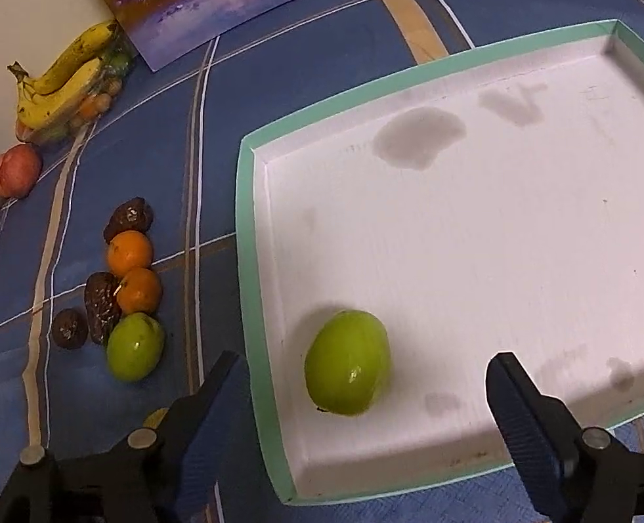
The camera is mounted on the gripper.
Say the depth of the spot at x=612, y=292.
It's roughly 16.5 centimetres from the lens.
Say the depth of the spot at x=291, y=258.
It's roughly 24.9 centimetres from the lens.
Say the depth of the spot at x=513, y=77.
It's roughly 23.8 centimetres from the lens.
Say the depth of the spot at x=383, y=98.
It's roughly 25.5 centimetres from the lens.
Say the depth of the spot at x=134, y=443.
It's roughly 7.6 centimetres from the lens.
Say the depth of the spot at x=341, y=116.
It's roughly 26.4 centimetres from the lens.
